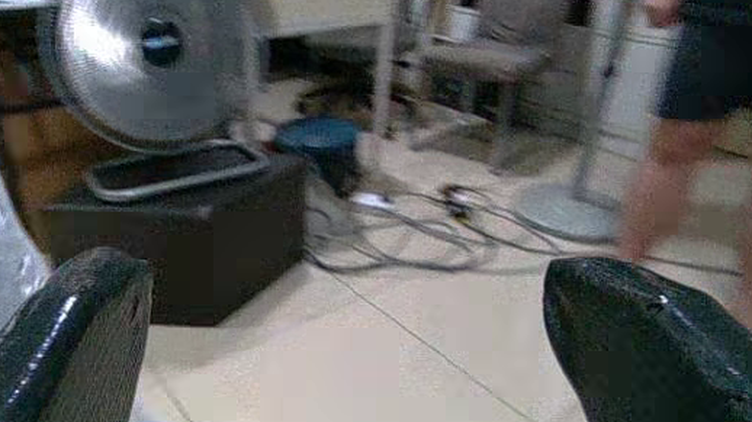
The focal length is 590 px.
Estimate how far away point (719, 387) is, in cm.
6.3
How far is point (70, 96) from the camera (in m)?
1.11
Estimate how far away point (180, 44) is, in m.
1.11
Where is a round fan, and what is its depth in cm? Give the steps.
Location: (147, 39)
Opposite edges: (51, 81), (255, 36)
Size in pixels = √((255 − 51)² + (81 − 36)²) = 209 px
Actual size ≈ 40.7 cm
Distance = focal length × actual size ÷ size in pixels = 590 × 40.7 ÷ 209 = 114.9 cm
